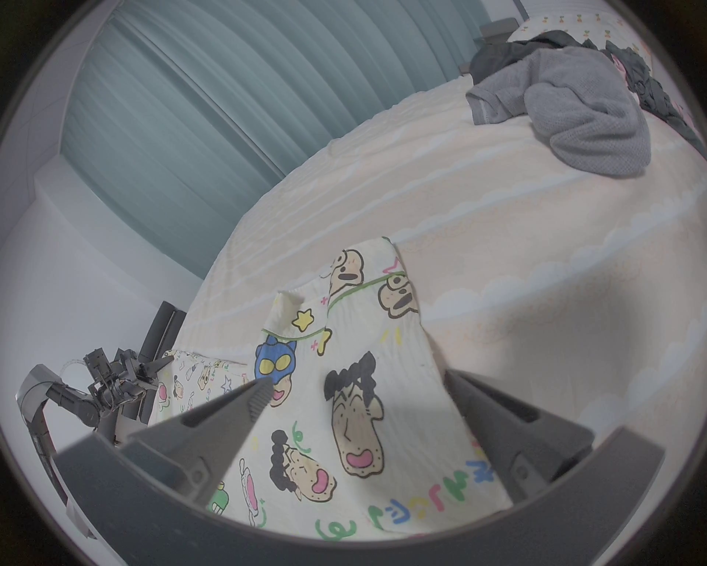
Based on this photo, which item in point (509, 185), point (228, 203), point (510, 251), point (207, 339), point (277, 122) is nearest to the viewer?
point (510, 251)

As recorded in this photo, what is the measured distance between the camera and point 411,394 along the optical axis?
71mm

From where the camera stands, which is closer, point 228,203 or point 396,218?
point 396,218

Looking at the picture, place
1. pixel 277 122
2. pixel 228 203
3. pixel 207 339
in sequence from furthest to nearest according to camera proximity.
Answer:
1. pixel 228 203
2. pixel 277 122
3. pixel 207 339

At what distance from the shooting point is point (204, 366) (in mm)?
250

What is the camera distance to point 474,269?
0.106 m

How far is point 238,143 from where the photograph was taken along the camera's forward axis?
94.4cm

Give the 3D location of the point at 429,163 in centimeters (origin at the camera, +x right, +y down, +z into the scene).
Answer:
(9.3, -14.7, 20.0)

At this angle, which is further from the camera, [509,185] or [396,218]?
[396,218]

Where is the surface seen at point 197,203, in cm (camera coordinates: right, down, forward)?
(-128.8, -65.9, 123.3)

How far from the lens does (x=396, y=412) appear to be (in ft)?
0.233

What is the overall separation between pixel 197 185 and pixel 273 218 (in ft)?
4.242

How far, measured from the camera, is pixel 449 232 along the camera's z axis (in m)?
0.132

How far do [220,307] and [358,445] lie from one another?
41.3cm

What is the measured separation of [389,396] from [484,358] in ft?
0.162

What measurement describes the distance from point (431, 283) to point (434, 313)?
2.2cm

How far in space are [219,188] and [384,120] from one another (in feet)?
4.282

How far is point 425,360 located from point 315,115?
1293 mm

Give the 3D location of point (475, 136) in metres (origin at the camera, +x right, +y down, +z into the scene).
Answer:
(0.153, -0.184, 0.175)

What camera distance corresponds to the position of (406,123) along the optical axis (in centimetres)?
32.5

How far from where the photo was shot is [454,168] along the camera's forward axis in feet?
0.554

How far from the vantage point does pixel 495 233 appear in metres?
0.108

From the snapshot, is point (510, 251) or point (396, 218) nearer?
point (510, 251)
